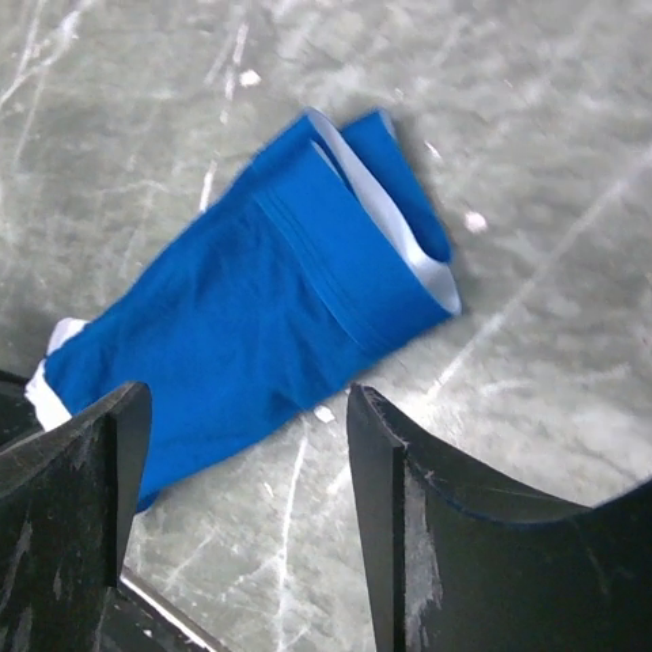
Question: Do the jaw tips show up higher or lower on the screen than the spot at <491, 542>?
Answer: higher

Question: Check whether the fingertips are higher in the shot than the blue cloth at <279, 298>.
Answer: no

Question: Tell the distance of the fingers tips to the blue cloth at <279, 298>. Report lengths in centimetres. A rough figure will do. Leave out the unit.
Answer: 7

